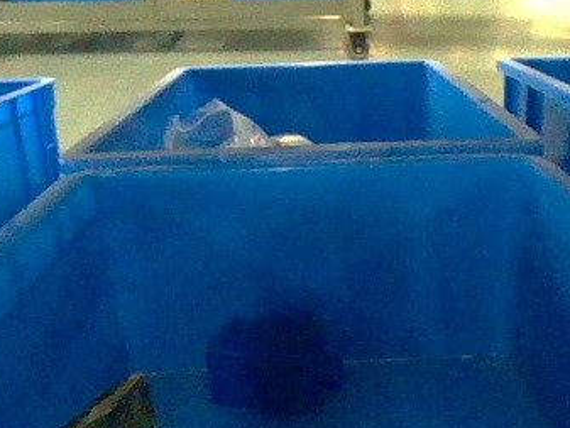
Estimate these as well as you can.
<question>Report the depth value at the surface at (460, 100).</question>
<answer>692 millimeters</answer>
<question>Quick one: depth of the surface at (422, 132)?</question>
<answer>918 millimeters</answer>
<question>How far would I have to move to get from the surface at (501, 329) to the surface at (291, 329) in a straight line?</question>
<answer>154 millimeters</answer>
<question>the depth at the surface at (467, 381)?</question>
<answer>467 millimeters</answer>
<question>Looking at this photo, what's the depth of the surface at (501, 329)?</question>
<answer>483 millimeters</answer>
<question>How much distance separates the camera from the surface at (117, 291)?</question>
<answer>494 millimeters</answer>
